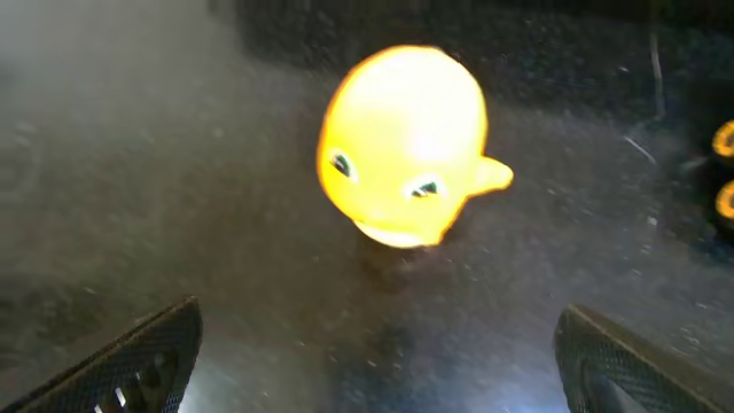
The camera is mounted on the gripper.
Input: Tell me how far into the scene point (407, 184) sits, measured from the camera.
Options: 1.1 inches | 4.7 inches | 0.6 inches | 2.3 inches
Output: 4.7 inches
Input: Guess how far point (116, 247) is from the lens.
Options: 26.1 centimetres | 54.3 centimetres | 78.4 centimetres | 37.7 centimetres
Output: 26.1 centimetres
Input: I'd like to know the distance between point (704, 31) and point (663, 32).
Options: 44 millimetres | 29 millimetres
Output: 29 millimetres
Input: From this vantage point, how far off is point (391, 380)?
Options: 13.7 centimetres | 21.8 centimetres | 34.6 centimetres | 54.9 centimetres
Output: 21.8 centimetres
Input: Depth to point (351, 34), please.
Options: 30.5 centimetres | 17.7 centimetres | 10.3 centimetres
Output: 30.5 centimetres
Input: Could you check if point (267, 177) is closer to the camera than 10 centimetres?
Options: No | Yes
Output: No
